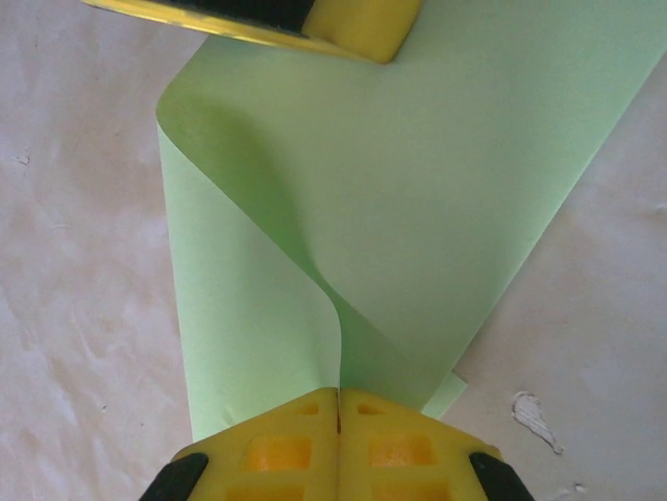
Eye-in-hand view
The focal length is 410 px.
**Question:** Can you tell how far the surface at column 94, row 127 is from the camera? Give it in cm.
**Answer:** 13.4 cm

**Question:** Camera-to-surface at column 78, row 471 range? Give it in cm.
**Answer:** 13.4 cm

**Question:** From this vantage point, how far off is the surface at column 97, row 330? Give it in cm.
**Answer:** 13.2 cm

